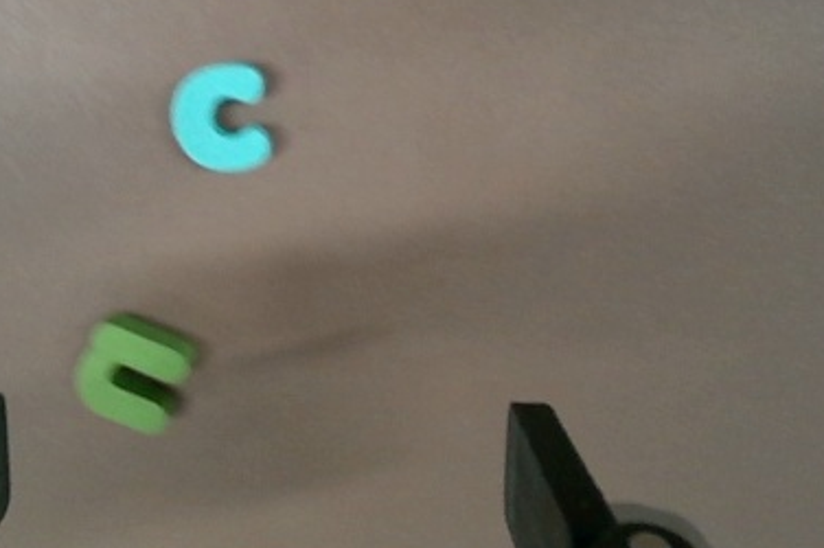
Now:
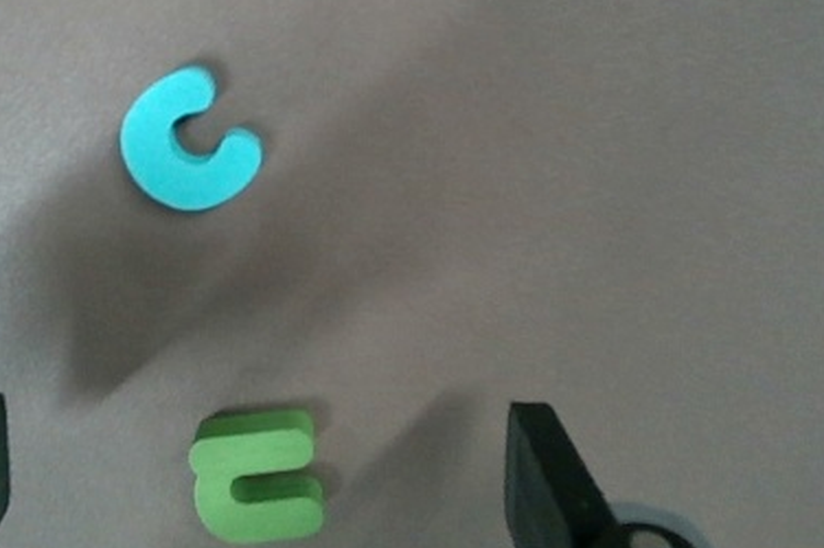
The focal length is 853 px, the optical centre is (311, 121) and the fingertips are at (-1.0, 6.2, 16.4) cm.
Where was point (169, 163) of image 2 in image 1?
[202, 126]
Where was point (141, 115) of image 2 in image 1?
[196, 84]
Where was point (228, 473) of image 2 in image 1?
[116, 359]
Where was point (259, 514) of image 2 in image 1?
[122, 399]
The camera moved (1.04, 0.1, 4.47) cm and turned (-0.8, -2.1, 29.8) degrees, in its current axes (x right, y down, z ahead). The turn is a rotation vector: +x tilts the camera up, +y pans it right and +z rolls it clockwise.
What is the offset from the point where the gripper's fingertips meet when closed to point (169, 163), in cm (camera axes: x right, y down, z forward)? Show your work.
Match in image 1: (202, 126)
Lens distortion: small
Corrected for the turn = (202, 126) rotated by (0.8, 2.1, -29.8) degrees = (246, 160)
Shift in x = 246 - 169 = 77 px
Pixels from centre = 246 - 311 = -65 px
Depth = (focal length * move right - pixels from centre * move ahead) / shift = (853 * 1.04 - (-65) * 4.47) / 77 = (887.12 - (-290.55)) / 77 = 1177.67 / 77 = 15.3 cm
Right of the camera = (x - centre x) * depth / focal length = (169 - 311) * 15.3 / 853 = -2.5 cm
Down from the camera = (y - centre y) * depth / focal length = (163 - 121) * 15.3 / 853 = 0.8 cm
Offset = (right, down, depth) - fingertips = (-2.5, 0.8, 15.3) - (-1.0, 6.2, 16.4) = (-1.5, -5.4, -1.1) cm
If I closed now, would that point be between the fingertips? no
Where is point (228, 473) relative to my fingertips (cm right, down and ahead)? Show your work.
Match in image 1: (116, 359)
Lens distortion: small
Corrected for the turn = (116, 359) rotated by (0.8, 2.1, -29.8) degrees = (287, 402)
Shift in y = 402 - 473 = -71 px
Pixels from centre = 402 - 121 = 281 px
Depth = (focal length * move down - pixels from centre * move ahead) / shift = (853 * 0.1 - 281 * 4.47) / (-71) = (85.3 - 1256.07) / (-71) = -1170.77 / (-71) = 16.5 cm
Right of the camera = (x - centre x) * depth / focal length = (228 - 311) * 16.5 / 853 = -1.6 cm
Down from the camera = (y - centre y) * depth / focal length = (473 - 121) * 16.5 / 853 = 6.8 cm
Offset = (right, down, depth) - fingertips = (-1.6, 6.8, 16.5) - (-1.0, 6.2, 16.4) = (-0.6, 0.6, 0.1) cm
If I closed now, would that point be between the fingertips? yes
